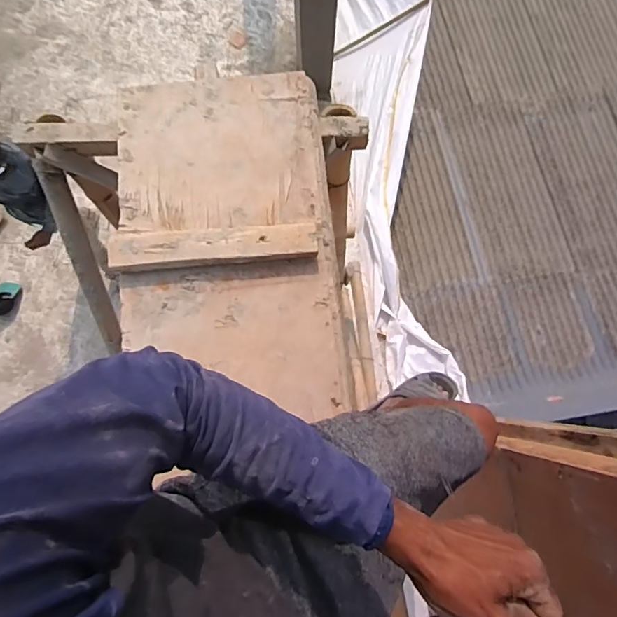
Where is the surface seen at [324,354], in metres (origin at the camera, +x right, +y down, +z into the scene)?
(0.024, 0.066, 0.668)

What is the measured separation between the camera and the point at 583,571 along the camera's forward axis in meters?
0.665

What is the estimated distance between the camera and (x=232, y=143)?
73.9 centimetres

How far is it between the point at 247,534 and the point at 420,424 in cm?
27.1

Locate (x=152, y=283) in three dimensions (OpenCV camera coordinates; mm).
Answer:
(-230, -37, 692)

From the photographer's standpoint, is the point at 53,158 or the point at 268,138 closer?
the point at 268,138

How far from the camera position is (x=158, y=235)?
26.24 inches

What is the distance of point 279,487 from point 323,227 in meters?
0.448

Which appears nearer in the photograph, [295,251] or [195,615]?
[195,615]

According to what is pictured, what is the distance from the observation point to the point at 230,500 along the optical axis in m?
0.491

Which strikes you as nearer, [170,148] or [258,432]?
[258,432]

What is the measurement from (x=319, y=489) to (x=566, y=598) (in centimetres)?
63.7

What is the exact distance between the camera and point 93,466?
24.1 cm

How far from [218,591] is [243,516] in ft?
0.299

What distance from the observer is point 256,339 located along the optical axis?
67.5cm

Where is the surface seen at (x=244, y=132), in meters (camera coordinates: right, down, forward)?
(-0.103, -0.282, 0.741)

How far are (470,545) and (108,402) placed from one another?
0.896 ft

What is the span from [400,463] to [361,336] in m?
1.827

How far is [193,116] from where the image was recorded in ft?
2.458

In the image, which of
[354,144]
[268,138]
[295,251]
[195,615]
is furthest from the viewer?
[354,144]

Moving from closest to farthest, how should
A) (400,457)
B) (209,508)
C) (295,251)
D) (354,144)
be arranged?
(209,508), (400,457), (295,251), (354,144)

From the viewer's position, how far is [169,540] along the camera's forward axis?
396 millimetres

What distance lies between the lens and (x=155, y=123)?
74.5 centimetres
